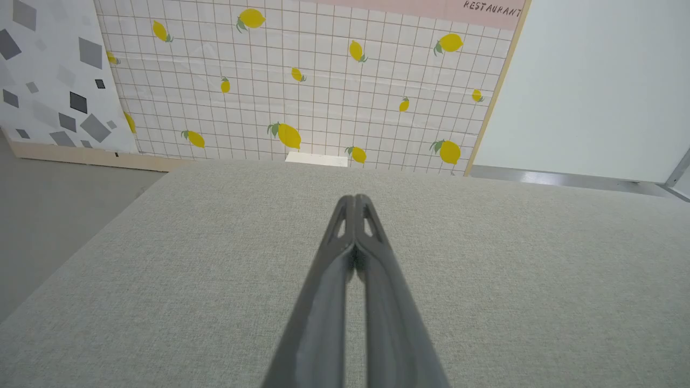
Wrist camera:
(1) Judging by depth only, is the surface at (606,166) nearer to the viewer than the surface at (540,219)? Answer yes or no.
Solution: No.
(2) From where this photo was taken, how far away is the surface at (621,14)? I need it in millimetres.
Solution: 876 millimeters.
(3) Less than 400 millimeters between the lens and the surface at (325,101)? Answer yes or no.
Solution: No.
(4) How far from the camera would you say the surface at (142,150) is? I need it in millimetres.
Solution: 986 millimeters.
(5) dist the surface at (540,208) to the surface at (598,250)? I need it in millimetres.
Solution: 93 millimeters.
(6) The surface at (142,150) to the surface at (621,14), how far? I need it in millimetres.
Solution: 1838 millimeters.
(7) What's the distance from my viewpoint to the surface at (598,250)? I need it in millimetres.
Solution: 315 millimeters.
